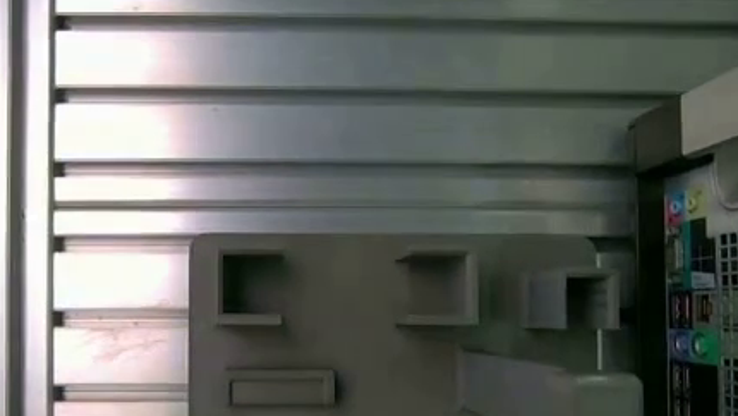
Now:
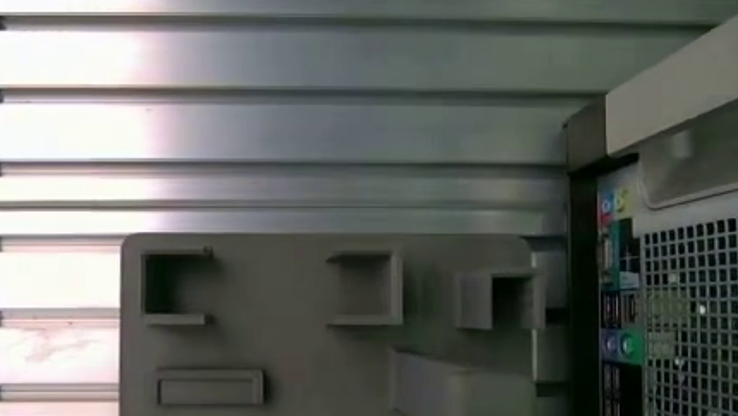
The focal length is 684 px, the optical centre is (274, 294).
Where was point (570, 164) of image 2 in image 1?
[638, 164]
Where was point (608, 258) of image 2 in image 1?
[678, 259]
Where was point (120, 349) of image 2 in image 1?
[189, 350]
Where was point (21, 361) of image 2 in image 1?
[88, 361]
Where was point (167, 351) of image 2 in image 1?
[236, 351]
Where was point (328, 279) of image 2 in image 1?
[398, 279]
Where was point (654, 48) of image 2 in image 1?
[718, 49]
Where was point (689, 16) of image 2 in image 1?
out of view
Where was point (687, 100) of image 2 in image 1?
out of view
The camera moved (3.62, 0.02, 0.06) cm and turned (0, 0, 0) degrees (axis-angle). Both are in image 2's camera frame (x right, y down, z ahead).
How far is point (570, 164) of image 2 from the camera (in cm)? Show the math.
In image 1: (638, 164)
Lens distortion: small
With the camera's turn undone = (638, 164) rotated by (0, 0, 0) degrees = (638, 164)
Disparity in x = 638 − 570 = 68 px
Pixels from centre = 638 − 274 = 364 px
Depth = (focal length × move right − pixels from centre × move ahead) ÷ disparity = (684 × 3.62 − 364 × 0.06) ÷ 68 = (2476.08 − 21.84) ÷ 68 = 2454.24 ÷ 68 = 36.1 cm
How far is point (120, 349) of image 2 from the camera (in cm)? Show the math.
In image 1: (189, 350)
Lens distortion: small
With the camera's turn undone = (189, 350) rotated by (0, 0, 0) degrees = (189, 350)
Disparity in x = 189 − 120 = 69 px
Pixels from centre = 189 − 274 = -85 px
Depth = (focal length × move right − pixels from centre × move ahead) ÷ disparity = (684 × 3.62 − (-85) × 0.06) ÷ 69 = (2476.08 − (-5.1)) ÷ 69 = 2481.18 ÷ 69 = 36.0 cm
